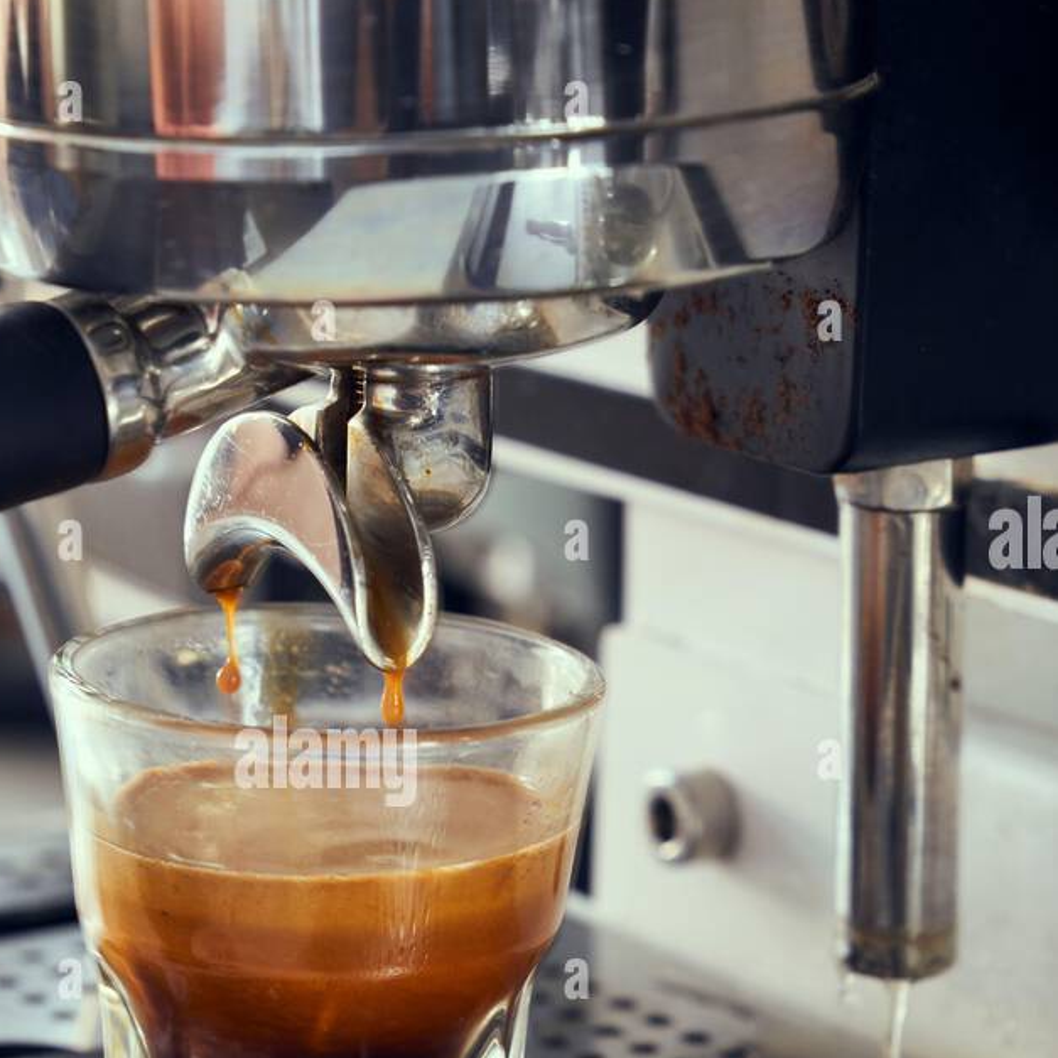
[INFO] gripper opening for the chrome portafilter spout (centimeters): 4.3
